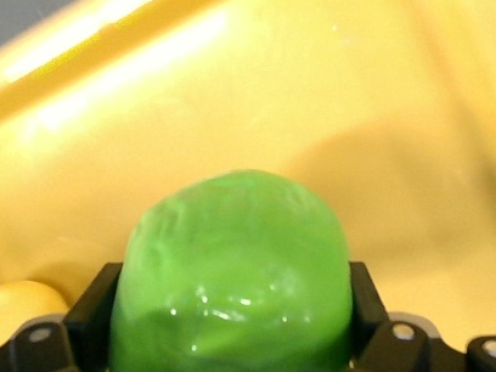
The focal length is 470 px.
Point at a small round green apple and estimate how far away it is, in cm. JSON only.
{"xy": [230, 285], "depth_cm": 11.9}
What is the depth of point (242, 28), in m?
0.221
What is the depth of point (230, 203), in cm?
14.2
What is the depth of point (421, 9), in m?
0.204
